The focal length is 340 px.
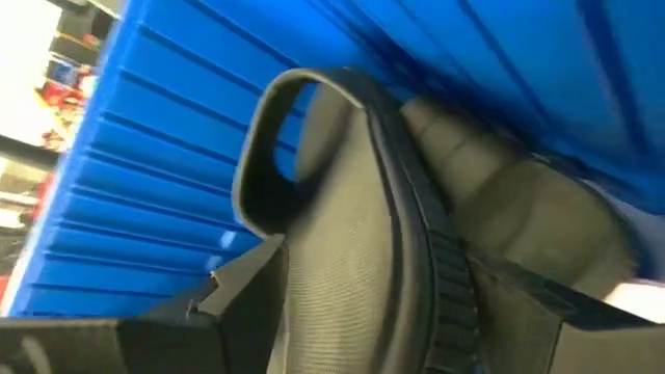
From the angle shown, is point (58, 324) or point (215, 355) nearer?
point (58, 324)

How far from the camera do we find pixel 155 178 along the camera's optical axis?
0.858 feet

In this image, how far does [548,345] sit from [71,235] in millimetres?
312

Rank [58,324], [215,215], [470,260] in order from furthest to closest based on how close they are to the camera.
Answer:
[215,215] > [470,260] > [58,324]

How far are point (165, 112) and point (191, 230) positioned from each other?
110mm

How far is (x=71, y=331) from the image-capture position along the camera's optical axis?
1.35 inches

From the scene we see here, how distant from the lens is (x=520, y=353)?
6.8 cm

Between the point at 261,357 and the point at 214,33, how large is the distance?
0.706ft

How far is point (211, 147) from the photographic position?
26.9cm

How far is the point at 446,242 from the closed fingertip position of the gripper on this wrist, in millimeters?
25

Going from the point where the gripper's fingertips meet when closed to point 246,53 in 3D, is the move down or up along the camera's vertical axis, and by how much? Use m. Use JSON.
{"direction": "up", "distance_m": 0.117}

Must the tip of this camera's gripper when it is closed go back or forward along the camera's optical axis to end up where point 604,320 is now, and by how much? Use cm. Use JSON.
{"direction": "back", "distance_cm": 5.3}

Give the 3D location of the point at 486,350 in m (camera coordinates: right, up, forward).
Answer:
(0.037, -0.039, 0.081)

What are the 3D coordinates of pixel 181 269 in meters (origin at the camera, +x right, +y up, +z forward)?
(-0.146, -0.075, 0.317)

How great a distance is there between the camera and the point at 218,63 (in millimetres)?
237

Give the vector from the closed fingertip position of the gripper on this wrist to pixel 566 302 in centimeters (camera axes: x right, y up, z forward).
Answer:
(3.4, -0.2, -4.6)

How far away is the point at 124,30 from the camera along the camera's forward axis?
0.205 metres

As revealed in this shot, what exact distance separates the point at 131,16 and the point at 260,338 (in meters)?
0.215

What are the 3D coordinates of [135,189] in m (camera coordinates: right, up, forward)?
(-0.155, 0.000, 0.259)

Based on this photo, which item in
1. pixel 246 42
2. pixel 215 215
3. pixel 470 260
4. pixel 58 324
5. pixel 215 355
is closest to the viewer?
pixel 58 324

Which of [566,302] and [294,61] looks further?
[294,61]

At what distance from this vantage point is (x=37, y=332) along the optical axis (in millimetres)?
34

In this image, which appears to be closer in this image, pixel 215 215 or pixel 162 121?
pixel 162 121

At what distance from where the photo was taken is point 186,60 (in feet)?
0.747

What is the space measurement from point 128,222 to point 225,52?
6.23 inches

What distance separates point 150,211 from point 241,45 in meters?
0.152

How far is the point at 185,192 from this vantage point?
11.00 inches
